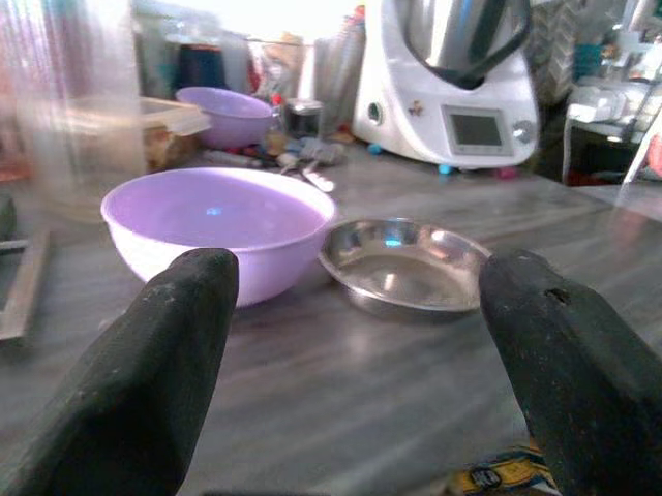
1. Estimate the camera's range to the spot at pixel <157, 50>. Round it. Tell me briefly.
In camera coordinates, the spot at pixel <157, 50> has a depth of 0.64 m.
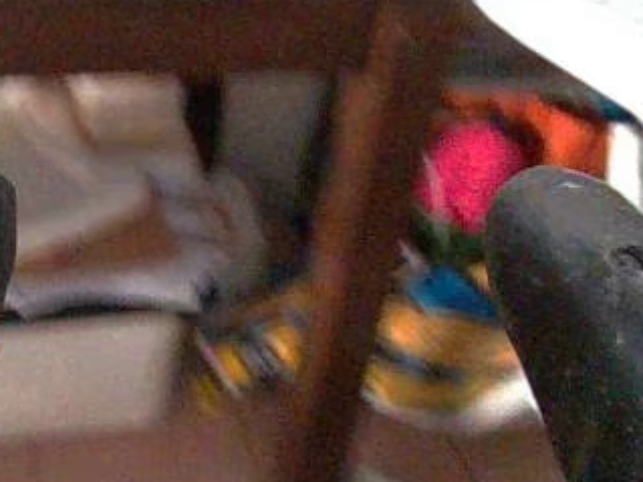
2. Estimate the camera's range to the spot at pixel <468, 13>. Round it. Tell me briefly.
In camera coordinates, the spot at pixel <468, 13> has a depth of 0.60 m.
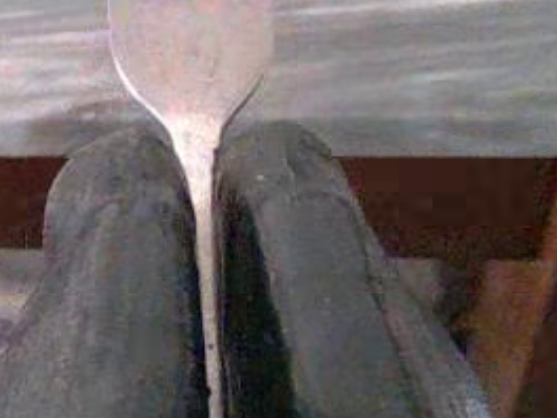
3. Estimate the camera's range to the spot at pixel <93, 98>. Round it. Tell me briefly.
In camera coordinates, the spot at pixel <93, 98> has a depth of 0.26 m.
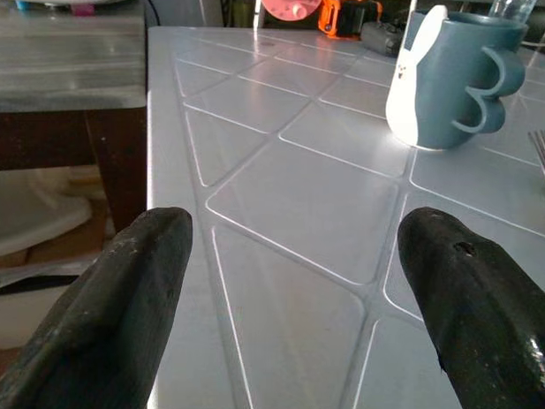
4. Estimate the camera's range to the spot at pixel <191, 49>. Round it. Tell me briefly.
In camera coordinates, the spot at pixel <191, 49> has a depth of 0.50 m.
